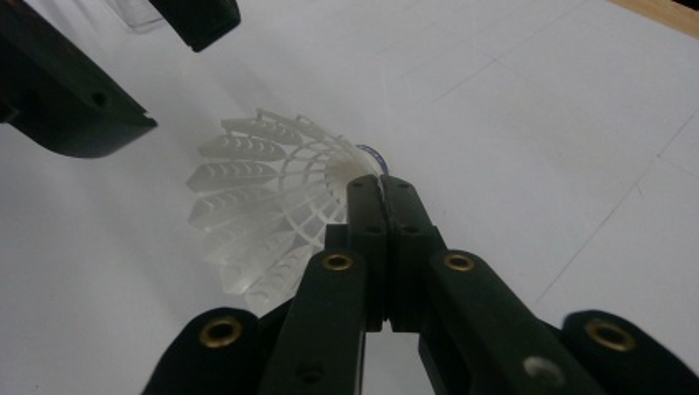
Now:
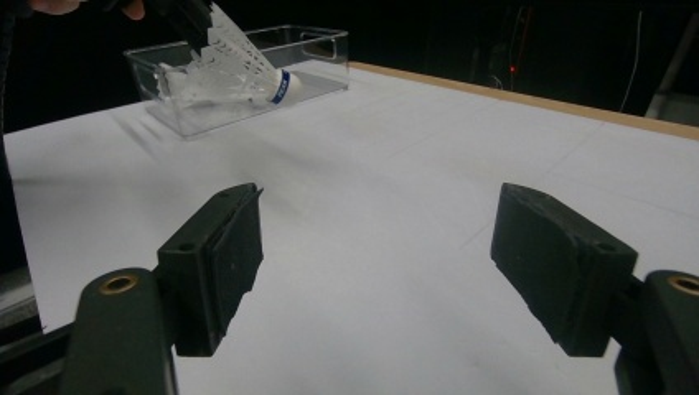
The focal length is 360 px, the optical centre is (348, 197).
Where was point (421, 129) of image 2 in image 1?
[479, 46]
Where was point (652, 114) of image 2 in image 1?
out of view
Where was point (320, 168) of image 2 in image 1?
[336, 116]
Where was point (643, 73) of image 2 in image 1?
out of view
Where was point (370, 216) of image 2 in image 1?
hidden
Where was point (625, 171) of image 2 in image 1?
out of view
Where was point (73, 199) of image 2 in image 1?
out of view
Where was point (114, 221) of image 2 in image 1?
[36, 201]
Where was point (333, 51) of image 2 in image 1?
out of view
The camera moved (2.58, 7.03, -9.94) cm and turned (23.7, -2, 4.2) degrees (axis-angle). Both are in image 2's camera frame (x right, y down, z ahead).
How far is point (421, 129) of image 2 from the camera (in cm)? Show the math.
Match in image 1: (479, 46)
Lens distortion: small
Without the rotation = (479, 46) rotated by (-23.7, 2, -4.2) degrees = (477, 193)
Disparity in y = 193 - 129 = 64 px
Pixels from centre = 193 - 197 = -4 px
Depth = (focal length · move down - pixels from centre · move ahead) / disparity = (360 · 7.03 - (-4) · (-9.94)) / 64 = (2530.8 - 39.76) / 64 = 2491.04 / 64 = 38.9 cm
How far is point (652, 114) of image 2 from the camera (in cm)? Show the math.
Match in image 1: out of view, so can't triangulate
Estimated depth ≈ 132.6 cm
